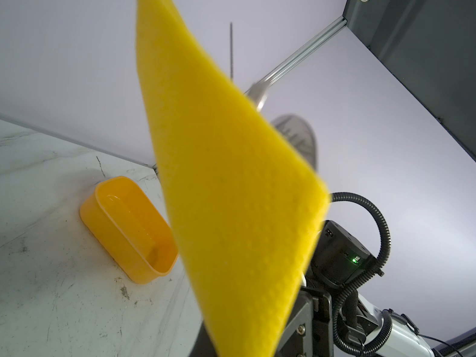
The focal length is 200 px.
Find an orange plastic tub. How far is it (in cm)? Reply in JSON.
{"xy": [122, 218], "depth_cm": 52.9}
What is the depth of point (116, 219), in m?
0.508
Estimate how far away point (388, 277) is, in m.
0.666
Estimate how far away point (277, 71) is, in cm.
82.3
